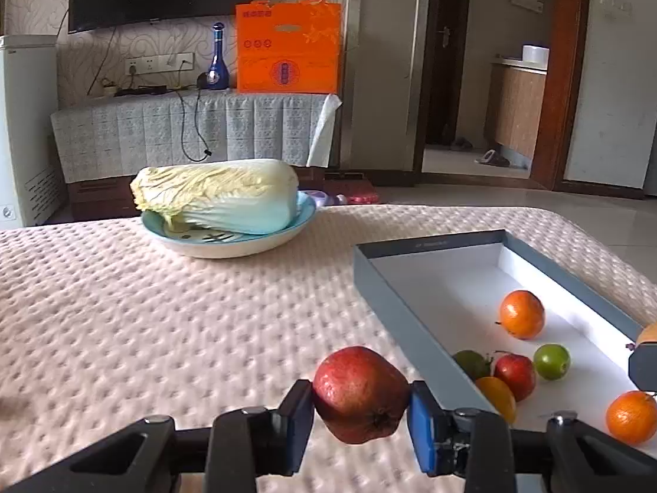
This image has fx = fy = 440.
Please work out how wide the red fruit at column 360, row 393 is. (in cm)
About 3.5 centimetres.

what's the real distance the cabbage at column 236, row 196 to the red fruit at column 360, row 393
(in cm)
About 35.9 centimetres, straight-line.

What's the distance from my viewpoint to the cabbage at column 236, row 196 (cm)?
It's 44.8 centimetres away.

